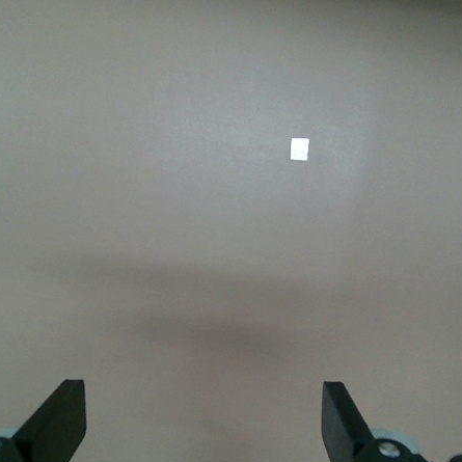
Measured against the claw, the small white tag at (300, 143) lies right.
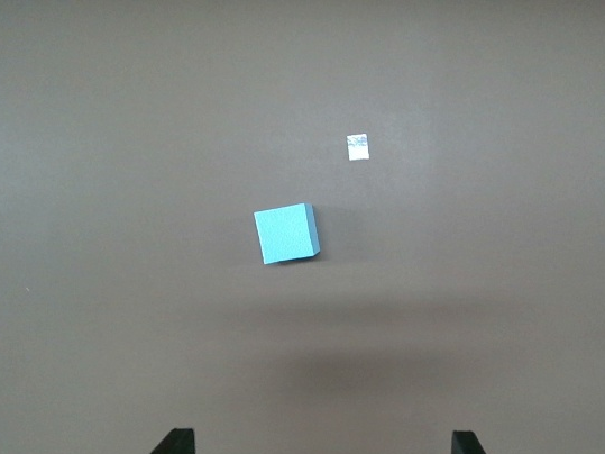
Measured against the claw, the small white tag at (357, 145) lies right.
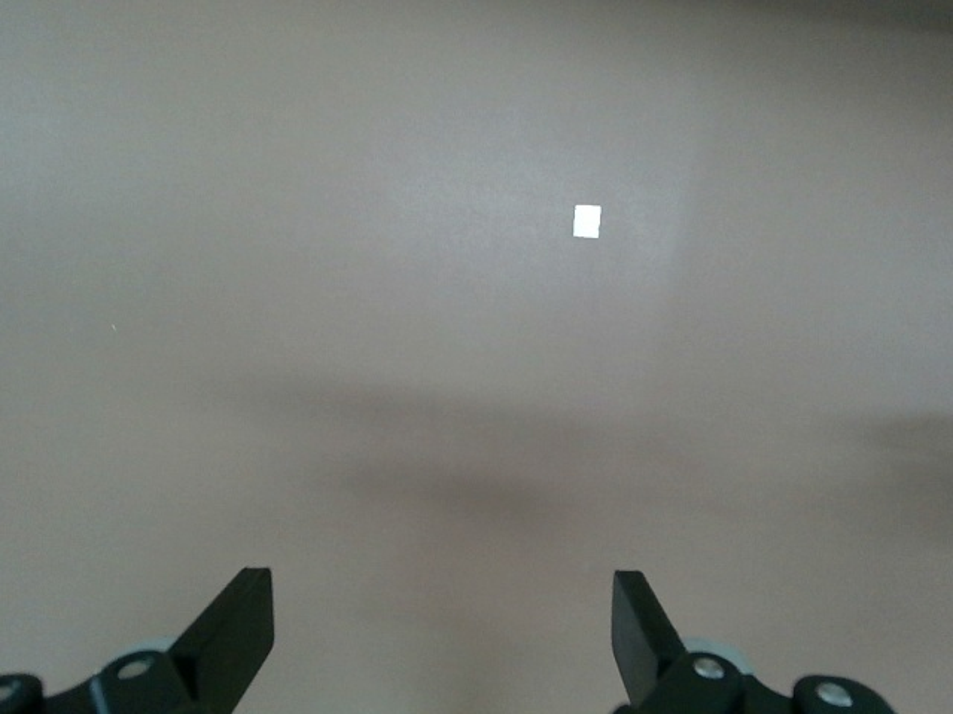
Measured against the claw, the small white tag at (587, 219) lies right.
